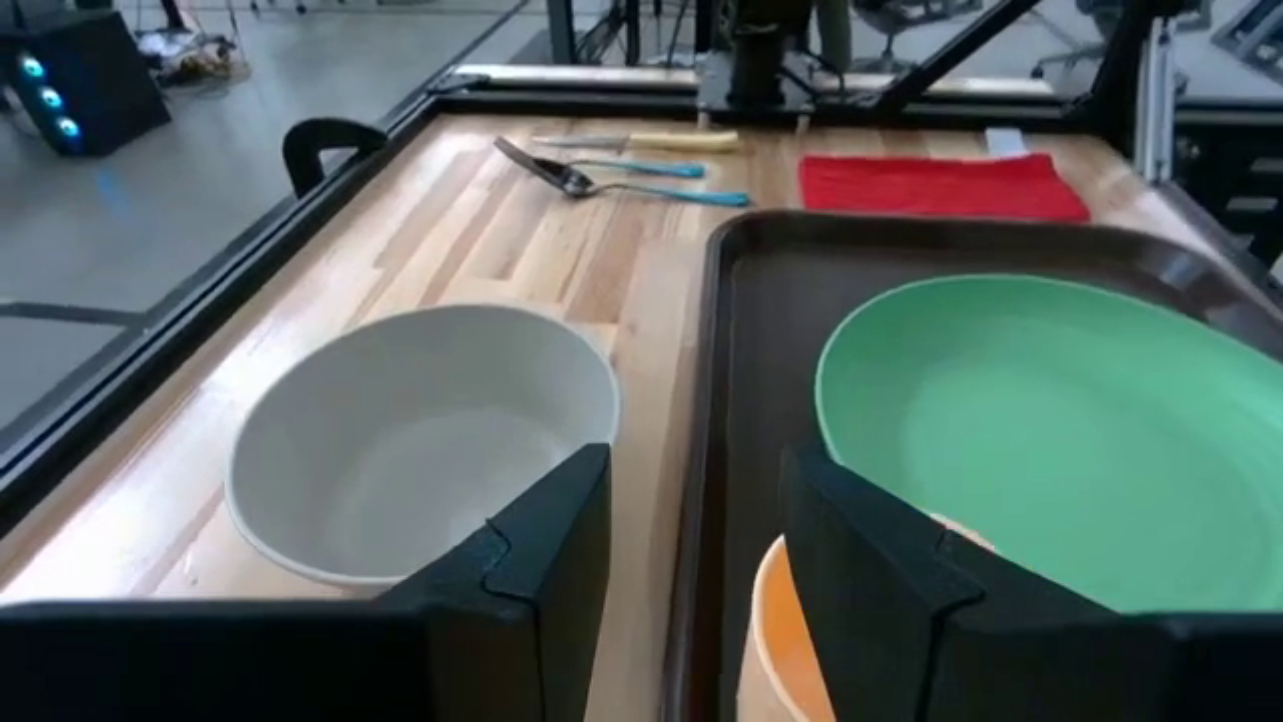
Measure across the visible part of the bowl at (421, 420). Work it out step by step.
True span ≈ 16.9 cm
Opposite edges: (249, 538), (568, 326)
Apparent span = √((568 − 249)² + (538 − 326)²) = 383 px
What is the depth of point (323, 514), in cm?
31.3
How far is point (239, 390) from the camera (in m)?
0.40
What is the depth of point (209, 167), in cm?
279.1
